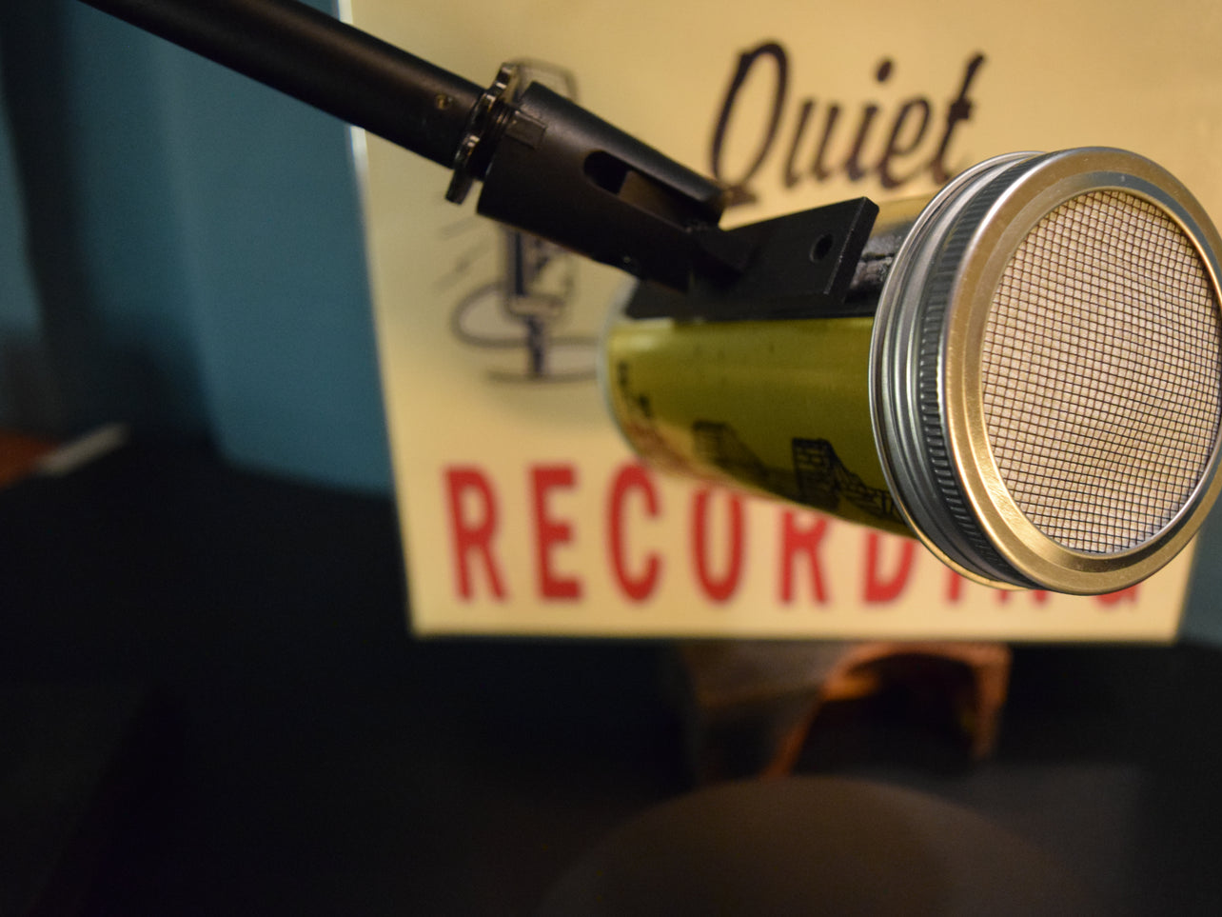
Prompt: Tell me how far it is between the wire mesh screen at x=1105, y=372 and the beer can microphone at x=977, y=379.
Response: 2.8 cm

Prompt: What is the depth value of the beer can microphone at x=977, y=379?
Response: 14.4 cm

